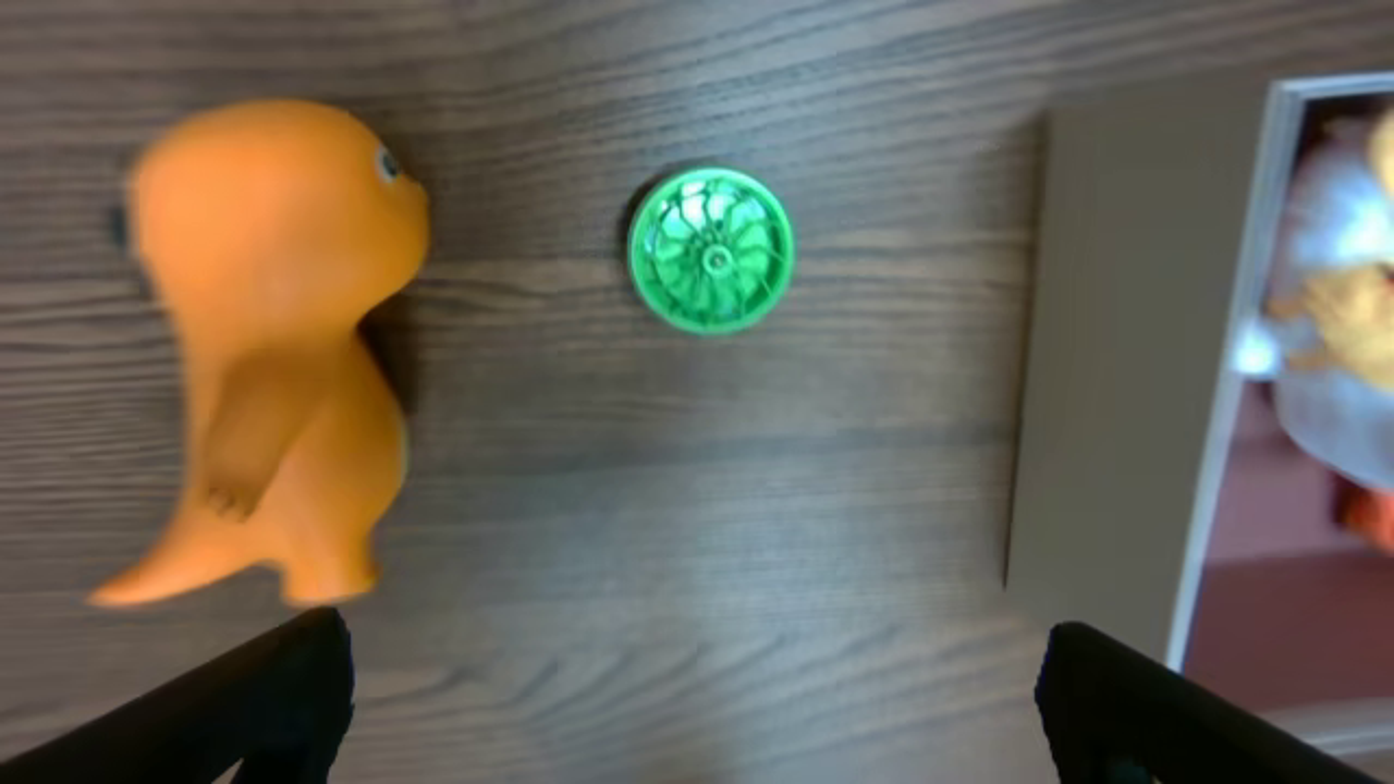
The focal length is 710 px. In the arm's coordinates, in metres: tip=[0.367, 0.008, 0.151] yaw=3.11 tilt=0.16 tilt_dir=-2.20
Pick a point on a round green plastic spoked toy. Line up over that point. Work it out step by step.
Round green plastic spoked toy: at (708, 229)
Where the gripper would land: (654, 344)
Gap right in the picture ≈ 0.017 m
Gap up in the picture ≈ 0.042 m
Picture right, in the arm's axes = (cos(yaw), sin(yaw)) = (cos(3.11), sin(3.11)) = (-1.000, 0.032)
Picture up, in the arm's axes = (-sin(yaw), cos(yaw)) = (-0.032, -1.000)
Move = gap right × picture right + gap up × picture up = 0.017 × (-1.000, 0.032) + 0.042 × (-0.032, -1.000) = (-0.018, -0.041) m
Target = tip + move = (0.367, 0.008) + (-0.018, -0.041) = (0.349, -0.033) m
Distance to move = √((-0.018)² + (-0.041)²) = 0.045 m
Lined up to begin with (within 0.02 m)? 0.045 ≥ 0.02, so no
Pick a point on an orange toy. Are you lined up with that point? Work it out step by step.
Orange toy: at (277, 207)
Where the gripper would land: (654, 344)
Gap right in the picture ≈ -0.093 m
Gap up in the picture ≈ 0.051 m
Picture right, in the arm's axes = (cos(yaw), sin(yaw)) = (cos(3.11), sin(3.11)) = (-1.000, 0.032)
Picture up, in the arm's axes = (-sin(yaw), cos(yaw)) = (-0.032, -1.000)
Move = gap right × picture right + gap up × picture up = -0.093 × (-1.000, 0.032) + 0.051 × (-0.032, -1.000) = (0.091, -0.054) m
Target = tip + move = (0.367, 0.008) + (0.091, -0.054) = (0.458, -0.046) m
Distance to move = √(0.091² + (-0.054)²) = 0.106 m
Lined up (within 0.02 m)? 0.106 ≥ 0.02, so no
